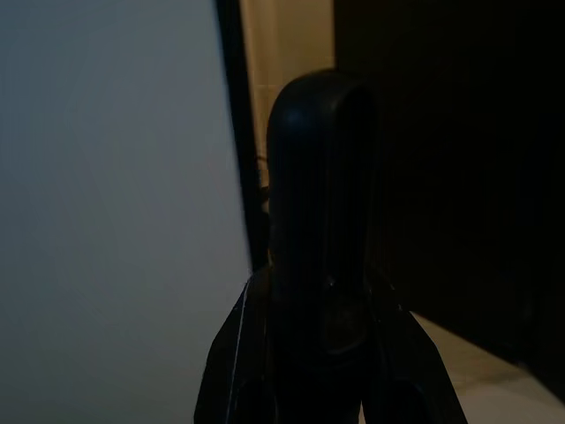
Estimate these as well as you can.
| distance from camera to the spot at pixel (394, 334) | 7.1 centimeters |
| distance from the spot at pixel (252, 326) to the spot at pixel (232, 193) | 52.9 centimeters |
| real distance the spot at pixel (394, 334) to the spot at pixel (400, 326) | 0.3 centimeters |
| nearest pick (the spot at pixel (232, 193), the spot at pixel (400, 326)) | The spot at pixel (400, 326) |
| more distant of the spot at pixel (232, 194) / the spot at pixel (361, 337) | The spot at pixel (232, 194) |
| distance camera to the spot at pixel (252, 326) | 7.2 centimeters |
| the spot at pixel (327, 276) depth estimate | 6.7 centimeters |
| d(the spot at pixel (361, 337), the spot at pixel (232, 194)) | 53.4 centimeters |
